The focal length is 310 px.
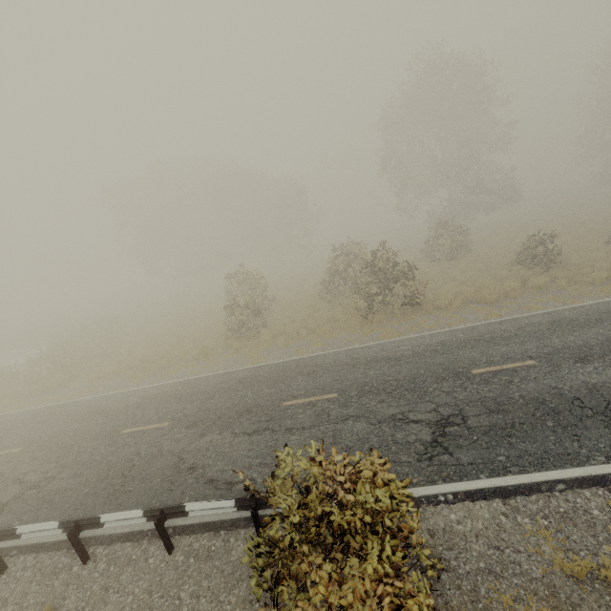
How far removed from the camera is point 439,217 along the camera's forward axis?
77.6ft

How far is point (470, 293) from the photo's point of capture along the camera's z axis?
15.6 metres

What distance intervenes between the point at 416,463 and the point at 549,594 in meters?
2.62

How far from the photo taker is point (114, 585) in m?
5.83

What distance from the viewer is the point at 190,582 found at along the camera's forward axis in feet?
18.2

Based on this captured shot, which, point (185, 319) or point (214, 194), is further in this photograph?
point (214, 194)

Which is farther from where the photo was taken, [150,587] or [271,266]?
[271,266]

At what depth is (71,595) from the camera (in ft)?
19.2

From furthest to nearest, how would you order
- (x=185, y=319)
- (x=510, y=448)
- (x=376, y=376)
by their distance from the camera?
(x=185, y=319), (x=376, y=376), (x=510, y=448)

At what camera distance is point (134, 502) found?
24.5 feet

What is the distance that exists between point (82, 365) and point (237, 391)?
14893 millimetres

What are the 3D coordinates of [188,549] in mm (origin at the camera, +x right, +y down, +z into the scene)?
(-2357, 4915, 6156)

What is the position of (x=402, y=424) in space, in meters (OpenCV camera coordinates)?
(2.47, 3.02, 7.77)

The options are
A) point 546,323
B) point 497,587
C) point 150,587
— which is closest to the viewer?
point 497,587

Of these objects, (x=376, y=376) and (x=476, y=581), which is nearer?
(x=476, y=581)

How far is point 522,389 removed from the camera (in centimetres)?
794

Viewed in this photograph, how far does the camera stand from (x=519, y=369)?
8.70m

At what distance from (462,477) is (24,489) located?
11826mm

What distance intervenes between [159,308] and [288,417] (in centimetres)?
3018

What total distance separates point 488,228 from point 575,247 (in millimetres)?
16986

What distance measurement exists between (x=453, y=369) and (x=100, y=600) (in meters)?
9.83
